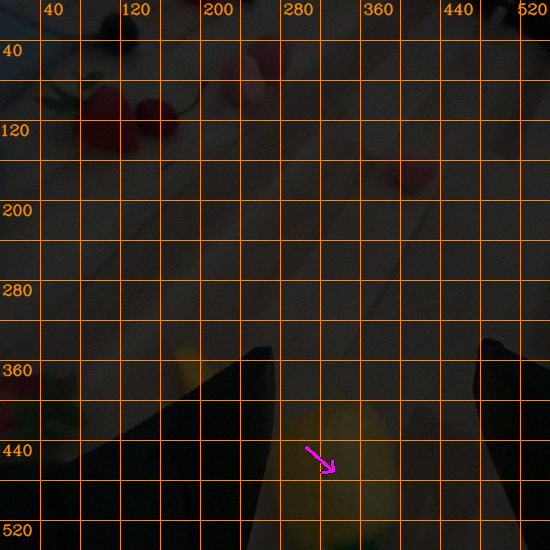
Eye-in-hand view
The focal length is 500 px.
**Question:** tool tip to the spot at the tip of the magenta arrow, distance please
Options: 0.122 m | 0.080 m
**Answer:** 0.080 m

